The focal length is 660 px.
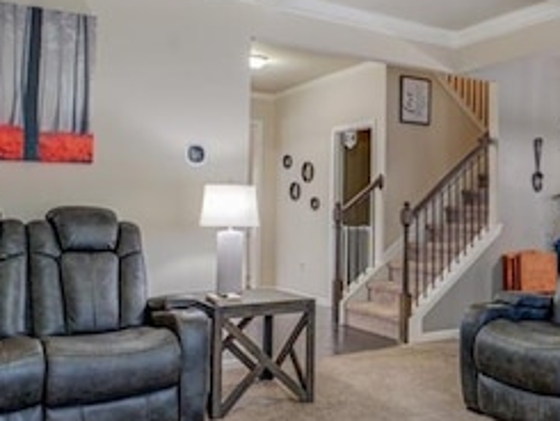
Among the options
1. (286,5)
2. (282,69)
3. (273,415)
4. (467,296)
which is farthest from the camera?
(282,69)

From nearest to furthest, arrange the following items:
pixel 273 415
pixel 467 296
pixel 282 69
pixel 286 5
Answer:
pixel 273 415
pixel 286 5
pixel 467 296
pixel 282 69

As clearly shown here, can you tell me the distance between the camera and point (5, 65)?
14.2ft

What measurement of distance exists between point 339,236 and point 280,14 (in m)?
2.86

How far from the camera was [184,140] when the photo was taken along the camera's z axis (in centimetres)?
485

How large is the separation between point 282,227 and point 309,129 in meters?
1.39

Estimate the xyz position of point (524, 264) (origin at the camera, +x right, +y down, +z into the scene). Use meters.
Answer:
(2.46, 0.54, 6.25)

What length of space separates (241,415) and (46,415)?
3.50 ft

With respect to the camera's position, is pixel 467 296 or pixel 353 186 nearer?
pixel 467 296

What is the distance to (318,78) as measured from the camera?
27.3ft

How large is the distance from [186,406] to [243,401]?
0.66m

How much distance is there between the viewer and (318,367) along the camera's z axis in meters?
5.00

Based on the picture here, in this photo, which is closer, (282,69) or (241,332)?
(241,332)

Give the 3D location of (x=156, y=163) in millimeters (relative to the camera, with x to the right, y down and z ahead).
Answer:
(-807, -315, 4753)

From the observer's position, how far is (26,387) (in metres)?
3.16

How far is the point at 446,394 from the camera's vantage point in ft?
13.5

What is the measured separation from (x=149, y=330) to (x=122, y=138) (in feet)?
5.02

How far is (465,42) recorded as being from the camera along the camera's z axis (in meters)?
5.99

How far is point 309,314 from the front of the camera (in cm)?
404

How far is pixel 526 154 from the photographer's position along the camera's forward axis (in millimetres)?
6621

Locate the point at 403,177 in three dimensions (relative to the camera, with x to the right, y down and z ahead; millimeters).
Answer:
(1427, -371, 7309)

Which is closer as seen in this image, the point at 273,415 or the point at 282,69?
the point at 273,415

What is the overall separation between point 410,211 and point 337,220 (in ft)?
4.64
